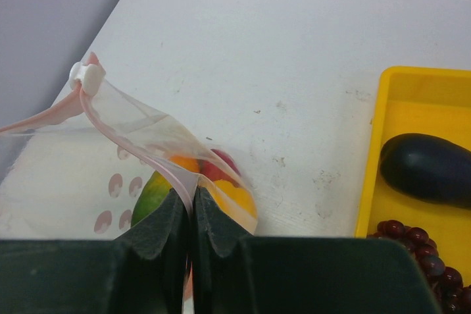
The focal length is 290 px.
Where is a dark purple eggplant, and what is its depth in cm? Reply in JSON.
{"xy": [428, 169], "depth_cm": 31.2}
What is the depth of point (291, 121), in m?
0.454
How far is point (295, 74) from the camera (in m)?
0.482
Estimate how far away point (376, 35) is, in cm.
46.3
